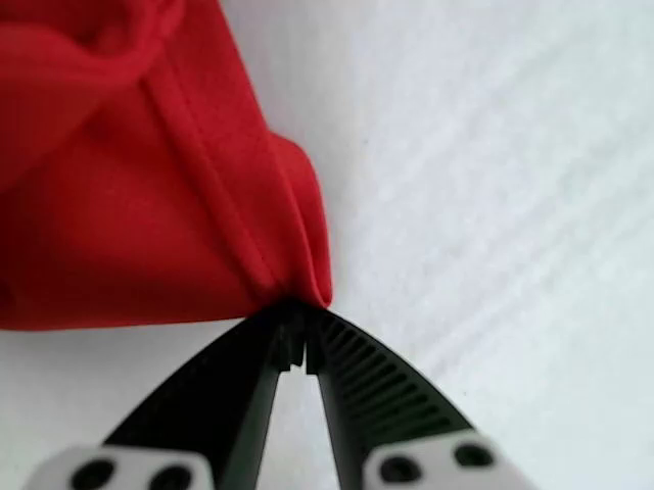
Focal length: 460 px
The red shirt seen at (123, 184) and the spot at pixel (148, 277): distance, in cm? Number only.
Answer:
2.6
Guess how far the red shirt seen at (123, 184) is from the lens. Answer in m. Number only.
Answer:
0.119
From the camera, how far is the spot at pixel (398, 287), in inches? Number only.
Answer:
7.1
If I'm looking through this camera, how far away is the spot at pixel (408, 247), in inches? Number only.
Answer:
6.8
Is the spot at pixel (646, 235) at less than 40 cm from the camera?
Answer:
yes
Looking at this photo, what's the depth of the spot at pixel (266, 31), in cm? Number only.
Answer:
12.9
